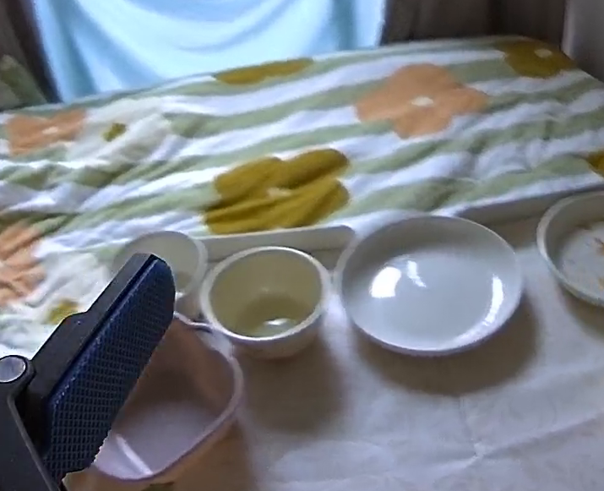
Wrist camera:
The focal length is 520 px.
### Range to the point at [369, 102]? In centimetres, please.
119.1

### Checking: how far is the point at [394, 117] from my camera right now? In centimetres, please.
114.0

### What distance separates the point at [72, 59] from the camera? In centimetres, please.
149.9

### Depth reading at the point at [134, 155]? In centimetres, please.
112.7

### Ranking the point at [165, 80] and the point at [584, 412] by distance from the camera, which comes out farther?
point at [165, 80]

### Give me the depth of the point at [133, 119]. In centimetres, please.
123.1

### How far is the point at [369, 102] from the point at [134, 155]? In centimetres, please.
56.6

